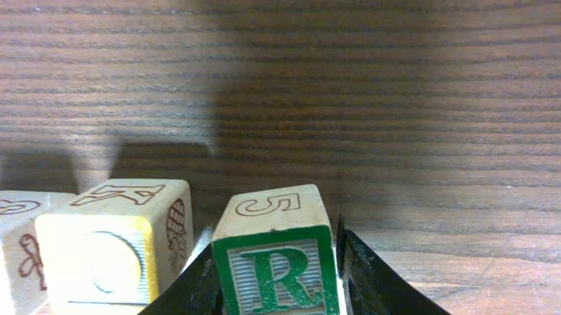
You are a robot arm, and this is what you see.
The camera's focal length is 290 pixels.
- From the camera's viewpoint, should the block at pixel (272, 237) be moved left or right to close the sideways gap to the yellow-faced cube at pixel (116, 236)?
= left
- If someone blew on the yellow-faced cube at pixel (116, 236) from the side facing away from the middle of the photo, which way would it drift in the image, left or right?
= right
